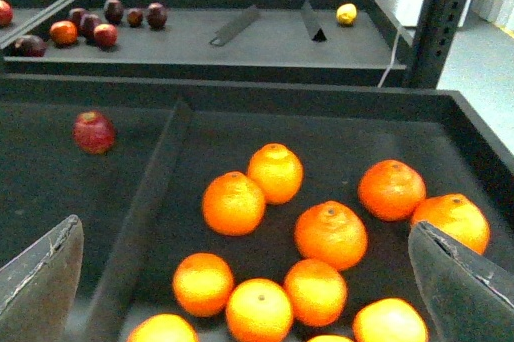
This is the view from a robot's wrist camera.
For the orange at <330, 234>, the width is 0.098m.
